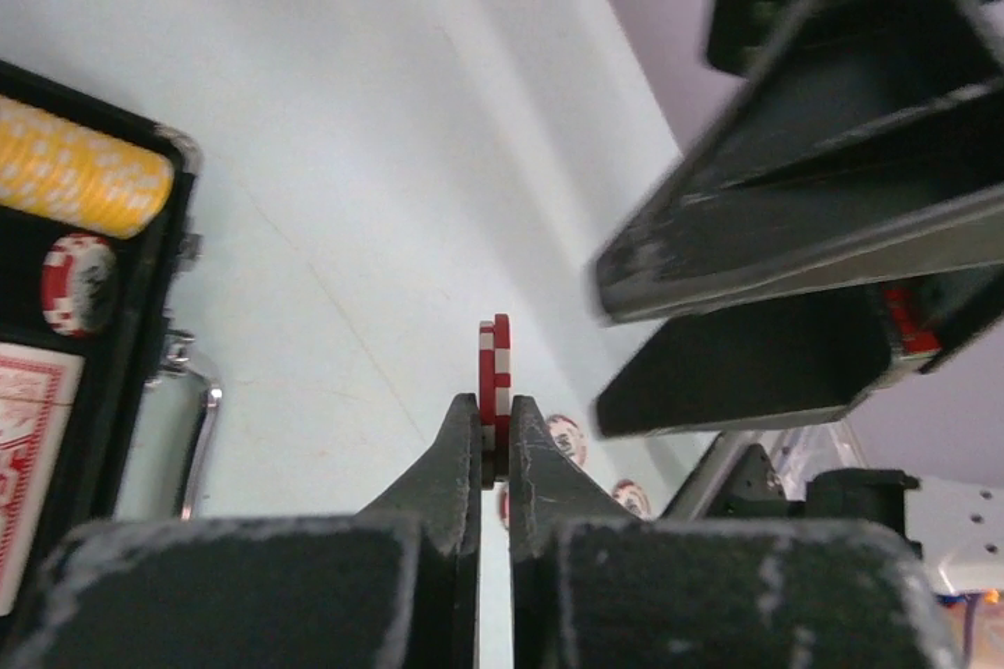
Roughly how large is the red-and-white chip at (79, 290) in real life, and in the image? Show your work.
Real size ≈ 3.9 cm
Edge pixels: (79, 233), (79, 336)
Size in the image = 336 - 233 = 103 px
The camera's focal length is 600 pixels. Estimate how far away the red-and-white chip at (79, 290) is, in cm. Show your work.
Depth = focal length × real size / size in the image = 600 × 3.9 / 103 = 22.7 cm
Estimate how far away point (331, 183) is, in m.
0.34
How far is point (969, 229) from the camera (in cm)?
10.0
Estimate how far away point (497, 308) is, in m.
0.41
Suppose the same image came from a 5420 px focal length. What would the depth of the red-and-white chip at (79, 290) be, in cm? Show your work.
Depth = focal length × real size / size in the image = 5420 × 3.9 / 103 = 205.2 cm
